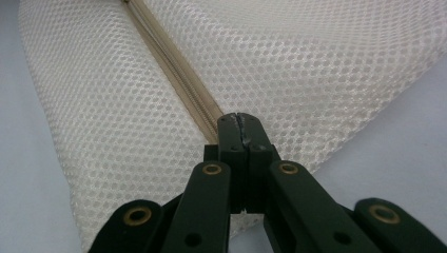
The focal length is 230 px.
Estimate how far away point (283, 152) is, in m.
0.097
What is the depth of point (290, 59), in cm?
10.9
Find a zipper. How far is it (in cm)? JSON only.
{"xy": [174, 58], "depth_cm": 14.0}
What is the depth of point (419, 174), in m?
0.099
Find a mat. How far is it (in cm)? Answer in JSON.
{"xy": [389, 142], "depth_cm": 10.7}
